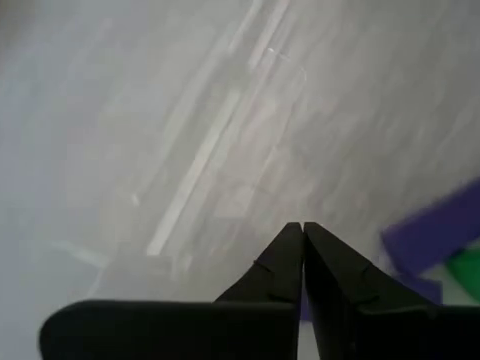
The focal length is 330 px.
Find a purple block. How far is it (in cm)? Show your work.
Location: (426, 238)
Opposite edges: (438, 201), (463, 246)
Apparent size = √((463 − 438)² + (246 − 201)²) = 51 px
Physical size ≈ 2.7 cm
Depth = focal length × physical size ÷ apparent size = 330 × 2.7 ÷ 51 = 17.5 cm
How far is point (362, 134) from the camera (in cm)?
19.4
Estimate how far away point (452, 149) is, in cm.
19.9
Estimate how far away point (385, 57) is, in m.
0.206
